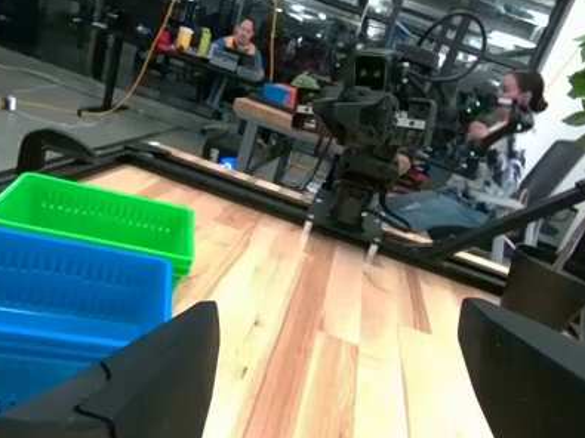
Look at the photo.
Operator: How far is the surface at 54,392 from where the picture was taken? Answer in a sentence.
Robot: The surface at 54,392 appears at a camera distance of 2.5 inches.
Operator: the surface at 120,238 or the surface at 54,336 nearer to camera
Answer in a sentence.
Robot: Looking at the surface at 120,238 and the surface at 54,336, the camera sits closer to the surface at 54,336.
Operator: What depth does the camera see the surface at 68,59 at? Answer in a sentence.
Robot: Along the camera's viewing axis, the surface at 68,59 is 172.5 inches out.
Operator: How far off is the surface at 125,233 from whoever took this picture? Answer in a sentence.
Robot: From the viewpoint of this photo, the surface at 125,233 is 17.9 inches away.
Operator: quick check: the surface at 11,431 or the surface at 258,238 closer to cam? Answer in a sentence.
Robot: Between the surface at 11,431 and the surface at 258,238, the one closer to the camera is the surface at 11,431.
